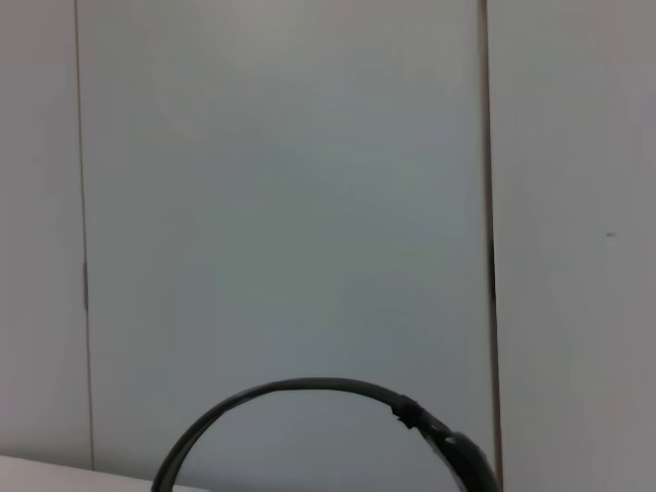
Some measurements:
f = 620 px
The distance between the lens and the point at x=176, y=147 is 54.9 centimetres.
The camera is separated from the point at x=12, y=344 by 63.8 centimetres.
The nearer to the camera, of the point at x=108, y=137 and the point at x=600, y=63, is the point at x=600, y=63.
From the point at x=505, y=116 to the point at x=36, y=19 it is 47.0 centimetres.
The point at x=36, y=19 lies at roughly 61.4 centimetres from the camera.
Relative to the camera, the point at x=429, y=202 sits at a depth of 45.1 centimetres.
